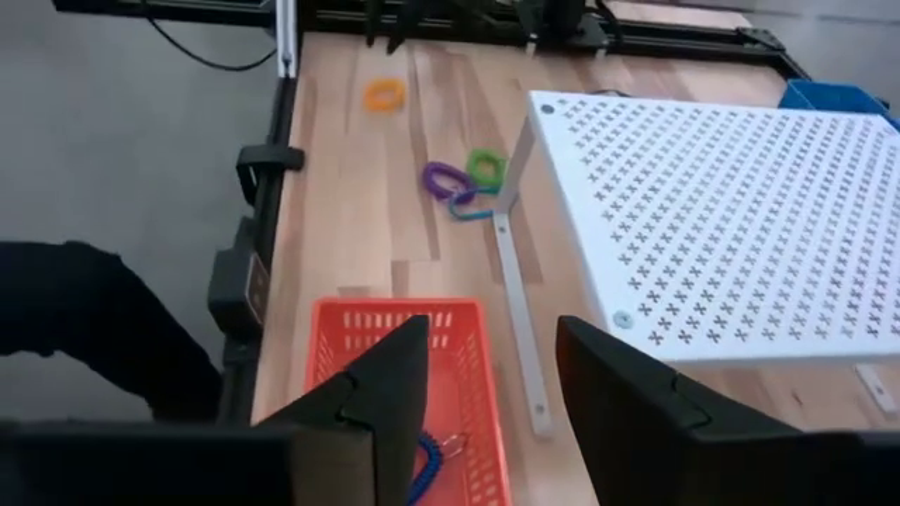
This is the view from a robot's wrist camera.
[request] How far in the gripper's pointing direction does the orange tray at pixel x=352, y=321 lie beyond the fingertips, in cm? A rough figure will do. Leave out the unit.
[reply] 18
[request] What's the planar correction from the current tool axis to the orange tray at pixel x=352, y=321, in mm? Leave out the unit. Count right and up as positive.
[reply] -78, -98
